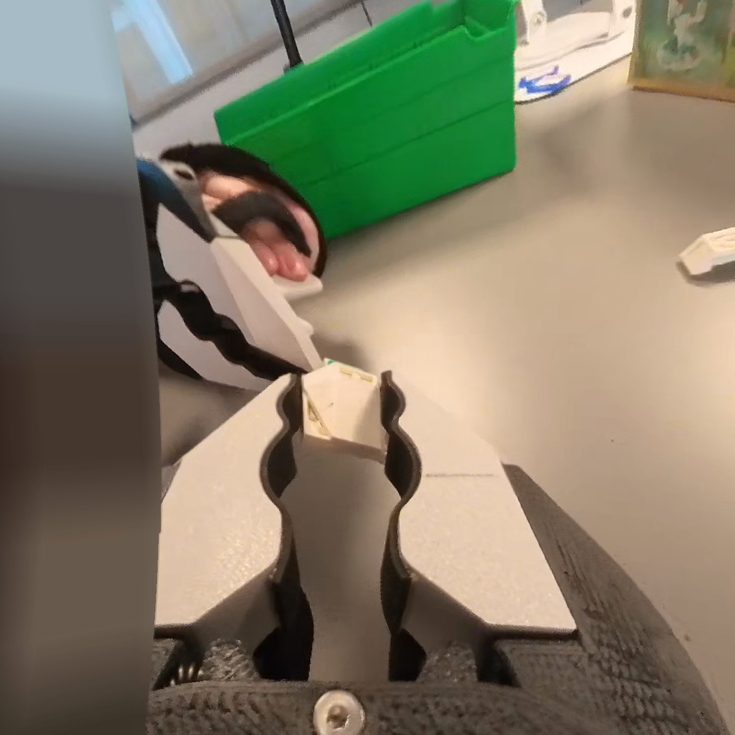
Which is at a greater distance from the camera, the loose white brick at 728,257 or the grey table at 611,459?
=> loose white brick
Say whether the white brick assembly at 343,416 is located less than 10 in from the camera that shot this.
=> Yes.
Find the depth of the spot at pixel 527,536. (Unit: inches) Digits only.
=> 3.0
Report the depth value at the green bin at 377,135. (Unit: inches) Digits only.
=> 13.8
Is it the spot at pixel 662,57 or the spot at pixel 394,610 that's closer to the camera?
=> spot at pixel 394,610
